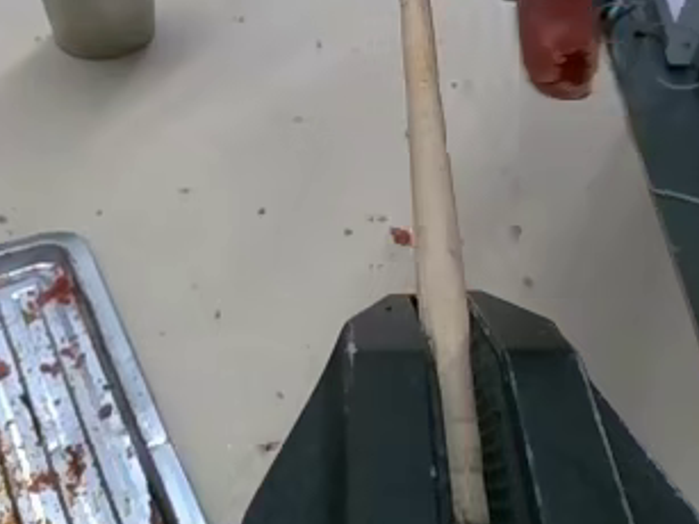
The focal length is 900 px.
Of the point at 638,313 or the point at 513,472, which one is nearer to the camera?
the point at 513,472

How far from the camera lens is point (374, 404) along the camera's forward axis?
2.80 inches

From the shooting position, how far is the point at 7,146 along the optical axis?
36.6 centimetres

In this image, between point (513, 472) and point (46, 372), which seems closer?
point (513, 472)

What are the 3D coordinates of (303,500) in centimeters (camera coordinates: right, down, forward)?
(-0.4, 1.8, 6.7)

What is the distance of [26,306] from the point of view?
0.301 meters

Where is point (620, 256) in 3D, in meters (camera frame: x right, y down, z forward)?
(0.100, -0.002, 0.330)

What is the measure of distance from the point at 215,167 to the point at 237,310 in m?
0.077

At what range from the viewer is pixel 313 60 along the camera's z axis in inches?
16.05

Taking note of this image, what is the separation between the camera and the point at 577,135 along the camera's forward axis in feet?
1.226

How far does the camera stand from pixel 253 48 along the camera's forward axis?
41.2 cm

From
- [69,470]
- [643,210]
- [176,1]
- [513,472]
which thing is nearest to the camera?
[513,472]

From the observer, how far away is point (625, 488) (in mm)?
66

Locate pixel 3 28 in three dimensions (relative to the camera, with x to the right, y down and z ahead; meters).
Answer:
(-0.163, -0.110, 0.424)

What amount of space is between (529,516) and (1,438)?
238 mm

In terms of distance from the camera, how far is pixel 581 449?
0.068 meters

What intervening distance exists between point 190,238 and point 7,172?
3.36 inches

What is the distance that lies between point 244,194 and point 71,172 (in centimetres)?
7.0

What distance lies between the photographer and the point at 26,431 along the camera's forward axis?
270mm

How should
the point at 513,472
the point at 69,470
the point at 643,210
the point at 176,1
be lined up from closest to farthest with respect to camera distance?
the point at 513,472, the point at 69,470, the point at 643,210, the point at 176,1

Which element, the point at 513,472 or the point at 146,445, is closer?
the point at 513,472

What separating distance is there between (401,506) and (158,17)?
15.80 inches
